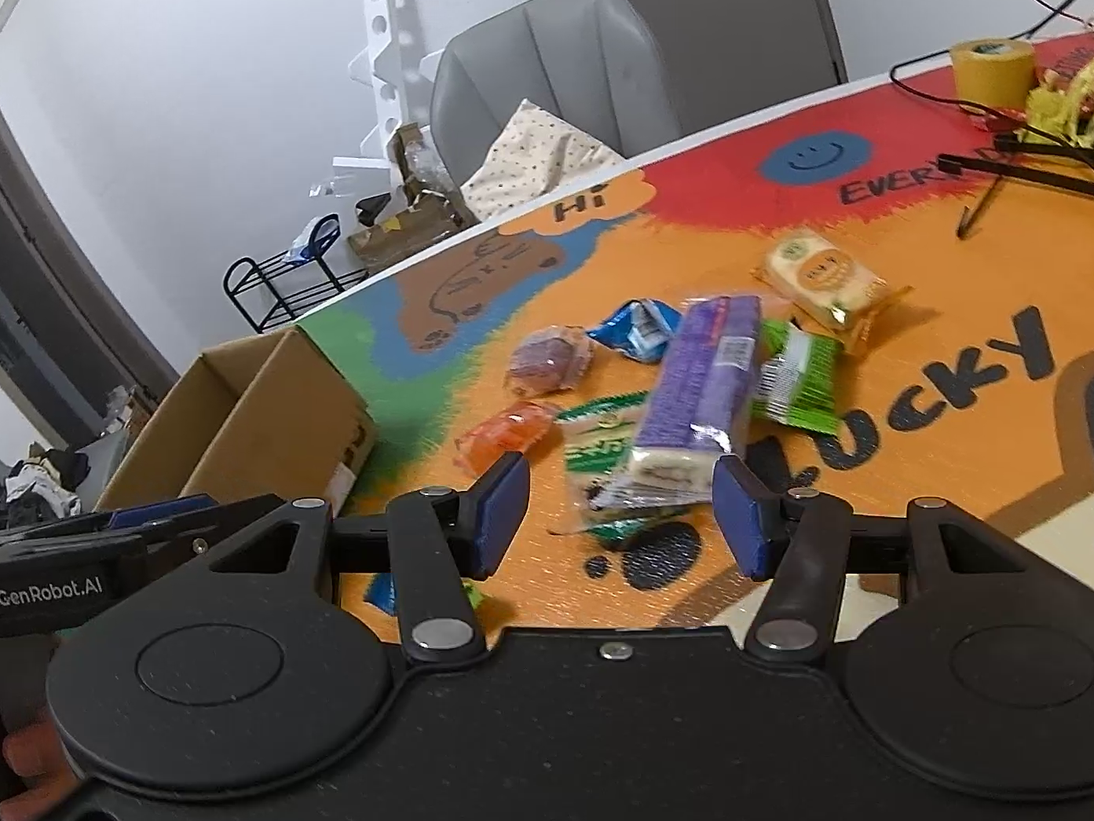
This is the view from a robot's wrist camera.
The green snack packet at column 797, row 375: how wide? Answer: 34 mm.
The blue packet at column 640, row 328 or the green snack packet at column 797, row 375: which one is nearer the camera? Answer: The green snack packet.
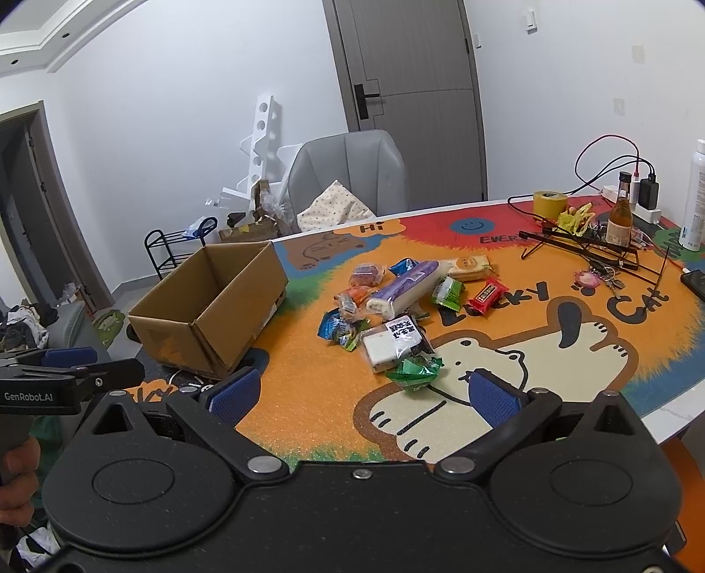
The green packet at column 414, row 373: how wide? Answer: 33 mm.
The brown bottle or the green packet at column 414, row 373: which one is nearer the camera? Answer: The green packet.
